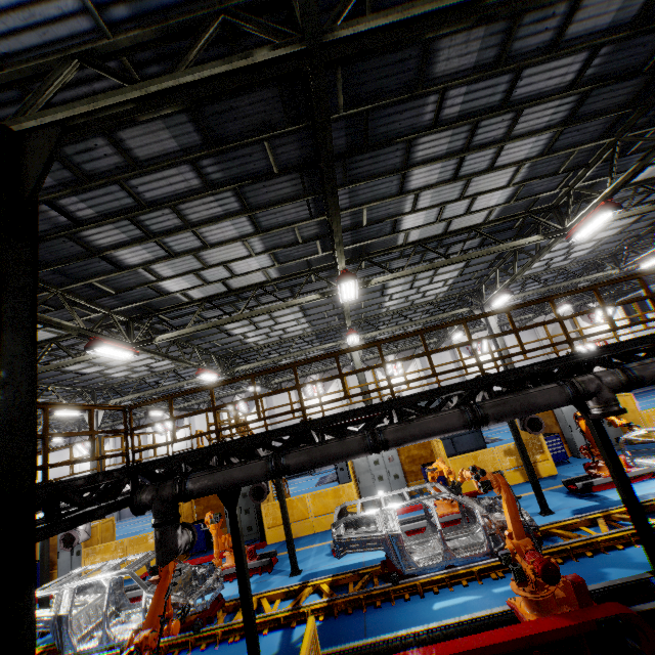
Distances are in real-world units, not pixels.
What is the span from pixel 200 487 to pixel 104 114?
6.29 meters

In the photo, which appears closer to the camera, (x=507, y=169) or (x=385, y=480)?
(x=507, y=169)

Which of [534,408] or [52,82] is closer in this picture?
[52,82]

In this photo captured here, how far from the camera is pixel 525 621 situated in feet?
15.9

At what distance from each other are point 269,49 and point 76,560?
21021 millimetres

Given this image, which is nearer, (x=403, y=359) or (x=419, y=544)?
(x=403, y=359)

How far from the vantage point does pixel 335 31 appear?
3729 millimetres

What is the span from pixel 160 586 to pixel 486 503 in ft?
25.8

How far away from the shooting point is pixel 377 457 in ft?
49.2

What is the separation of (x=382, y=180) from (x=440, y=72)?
252 cm

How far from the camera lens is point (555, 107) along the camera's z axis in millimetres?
7027

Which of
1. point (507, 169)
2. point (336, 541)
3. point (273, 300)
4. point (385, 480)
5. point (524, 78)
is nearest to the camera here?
point (524, 78)

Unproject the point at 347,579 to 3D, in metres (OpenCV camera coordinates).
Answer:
(0.52, 6.52, 8.47)

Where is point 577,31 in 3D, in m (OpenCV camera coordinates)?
(4.21, -4.98, 5.51)

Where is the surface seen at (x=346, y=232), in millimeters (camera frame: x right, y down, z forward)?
(563, -2816, 9742)

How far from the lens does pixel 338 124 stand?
20.0 ft

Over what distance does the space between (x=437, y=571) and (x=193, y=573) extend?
21.6 ft

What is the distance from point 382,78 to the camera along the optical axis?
215 inches

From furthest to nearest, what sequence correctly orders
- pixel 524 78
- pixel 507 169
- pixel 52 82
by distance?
pixel 507 169
pixel 524 78
pixel 52 82

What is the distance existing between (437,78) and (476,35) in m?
0.74

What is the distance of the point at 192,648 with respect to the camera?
7426 mm

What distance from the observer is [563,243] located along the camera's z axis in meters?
15.0

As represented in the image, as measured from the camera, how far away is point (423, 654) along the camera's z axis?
15.4 ft
